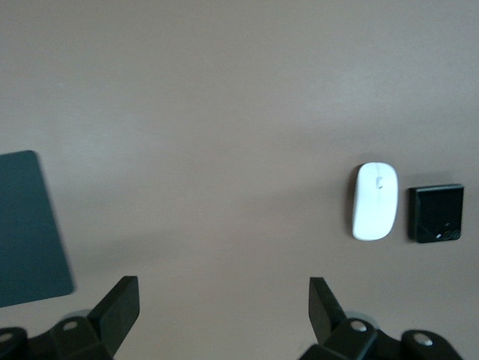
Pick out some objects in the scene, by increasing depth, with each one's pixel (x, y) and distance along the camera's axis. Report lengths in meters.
1. white computer mouse: [376, 202]; 0.398 m
2. dark green mouse pad: [34, 265]; 0.403 m
3. black folded flip phone: [435, 211]; 0.419 m

